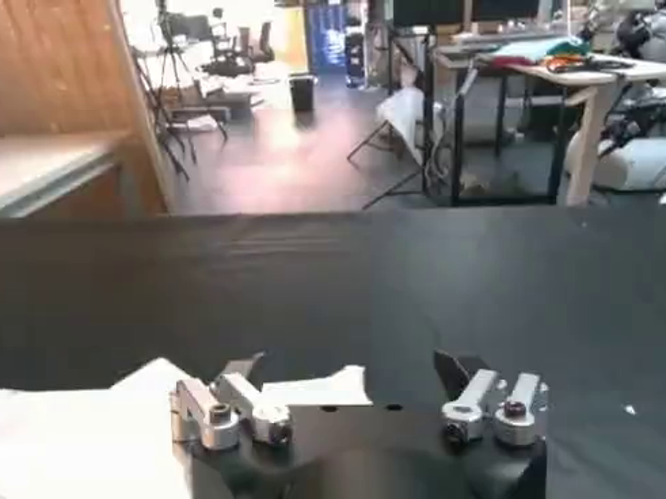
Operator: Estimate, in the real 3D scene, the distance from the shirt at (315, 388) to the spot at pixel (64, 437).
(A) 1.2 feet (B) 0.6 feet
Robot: (B)
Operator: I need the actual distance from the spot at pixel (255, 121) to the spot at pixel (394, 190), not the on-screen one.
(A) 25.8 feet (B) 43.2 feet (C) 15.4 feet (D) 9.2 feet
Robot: (D)
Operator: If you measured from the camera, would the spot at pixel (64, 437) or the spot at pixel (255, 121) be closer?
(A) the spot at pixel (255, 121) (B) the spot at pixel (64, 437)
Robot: (B)
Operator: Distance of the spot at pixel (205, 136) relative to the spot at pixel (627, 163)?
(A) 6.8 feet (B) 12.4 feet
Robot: (B)
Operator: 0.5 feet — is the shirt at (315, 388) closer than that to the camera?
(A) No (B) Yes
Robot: (A)
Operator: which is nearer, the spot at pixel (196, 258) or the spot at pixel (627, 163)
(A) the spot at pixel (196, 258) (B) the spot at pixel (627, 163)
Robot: (A)
